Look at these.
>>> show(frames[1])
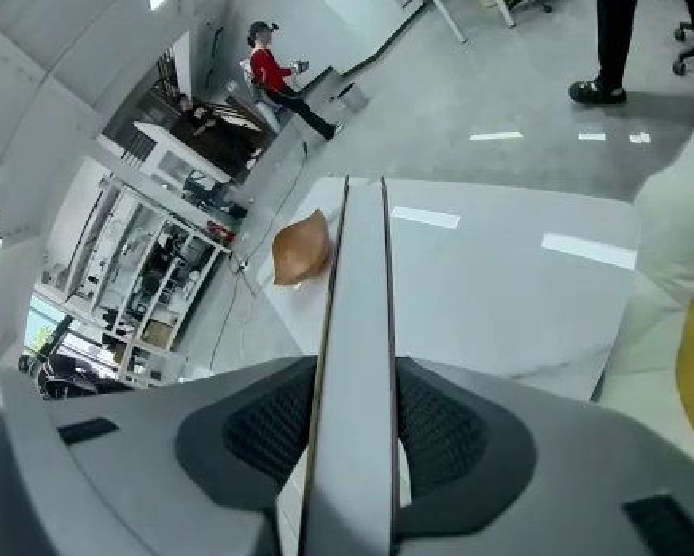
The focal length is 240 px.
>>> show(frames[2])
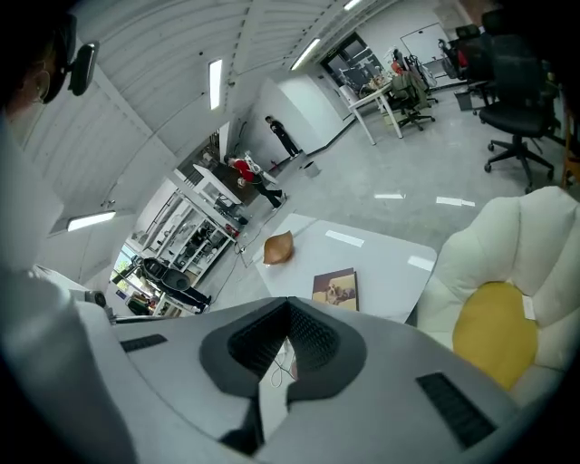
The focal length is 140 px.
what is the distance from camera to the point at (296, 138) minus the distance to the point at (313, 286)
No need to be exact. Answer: 361cm
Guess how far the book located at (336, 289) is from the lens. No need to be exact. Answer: 42cm
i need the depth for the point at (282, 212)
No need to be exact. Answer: 263cm
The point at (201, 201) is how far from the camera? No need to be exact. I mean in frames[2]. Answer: 332cm
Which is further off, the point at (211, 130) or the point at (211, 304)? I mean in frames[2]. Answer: the point at (211, 130)
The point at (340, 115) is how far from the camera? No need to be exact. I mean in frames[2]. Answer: 365cm
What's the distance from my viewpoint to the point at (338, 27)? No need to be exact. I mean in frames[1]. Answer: 258cm
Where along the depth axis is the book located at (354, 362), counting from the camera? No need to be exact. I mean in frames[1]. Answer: 10cm
